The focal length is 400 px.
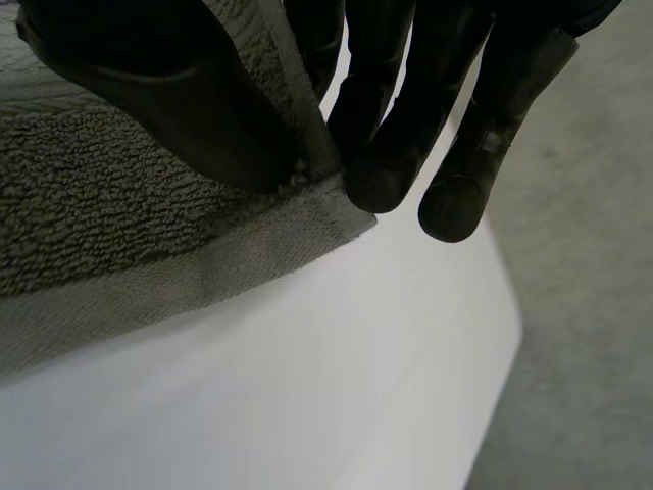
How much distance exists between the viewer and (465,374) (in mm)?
416

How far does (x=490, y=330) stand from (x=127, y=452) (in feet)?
1.466

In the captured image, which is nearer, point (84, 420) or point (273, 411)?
point (84, 420)

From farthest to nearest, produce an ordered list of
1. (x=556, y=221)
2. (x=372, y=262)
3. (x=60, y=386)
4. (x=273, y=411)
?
(x=556, y=221), (x=372, y=262), (x=273, y=411), (x=60, y=386)

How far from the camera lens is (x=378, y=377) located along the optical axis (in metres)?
0.296

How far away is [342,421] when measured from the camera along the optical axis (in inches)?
10.09

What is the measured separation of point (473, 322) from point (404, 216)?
17.1cm

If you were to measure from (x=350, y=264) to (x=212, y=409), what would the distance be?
5.74 inches

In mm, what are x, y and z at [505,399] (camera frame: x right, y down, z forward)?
(311, 269, 679)

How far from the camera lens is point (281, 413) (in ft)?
0.719

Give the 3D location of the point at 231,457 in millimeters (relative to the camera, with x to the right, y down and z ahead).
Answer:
(-44, 103, 191)

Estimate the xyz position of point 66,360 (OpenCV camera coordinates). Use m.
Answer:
(-0.092, 0.043, 0.143)

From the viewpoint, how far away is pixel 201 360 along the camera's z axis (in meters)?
0.189

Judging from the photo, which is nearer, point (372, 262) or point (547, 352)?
point (372, 262)

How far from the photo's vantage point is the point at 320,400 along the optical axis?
0.804ft

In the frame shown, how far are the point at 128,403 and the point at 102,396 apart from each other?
0.011m

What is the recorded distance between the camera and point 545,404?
2.101 feet

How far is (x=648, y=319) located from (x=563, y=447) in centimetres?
26.6

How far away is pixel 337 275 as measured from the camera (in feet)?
0.928

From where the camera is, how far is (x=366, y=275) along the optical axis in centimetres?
31.1

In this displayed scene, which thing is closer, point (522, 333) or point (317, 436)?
point (317, 436)

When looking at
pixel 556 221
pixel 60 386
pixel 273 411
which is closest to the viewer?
pixel 60 386

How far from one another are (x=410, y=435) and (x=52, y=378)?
0.854ft
